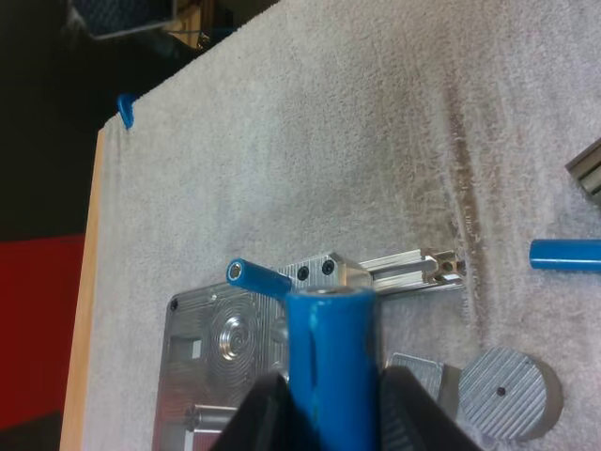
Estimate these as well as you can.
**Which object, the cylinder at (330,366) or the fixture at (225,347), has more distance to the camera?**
Comparing the fixture at (225,347) and the cylinder at (330,366), the more distant object is the fixture.

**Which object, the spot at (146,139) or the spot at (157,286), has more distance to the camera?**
Comparing the spot at (157,286) and the spot at (146,139), the more distant object is the spot at (146,139).

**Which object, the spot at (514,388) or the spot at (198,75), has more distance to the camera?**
Comparing the spot at (198,75) and the spot at (514,388), the more distant object is the spot at (198,75).

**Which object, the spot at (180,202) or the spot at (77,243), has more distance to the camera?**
Comparing the spot at (77,243) and the spot at (180,202), the more distant object is the spot at (77,243).

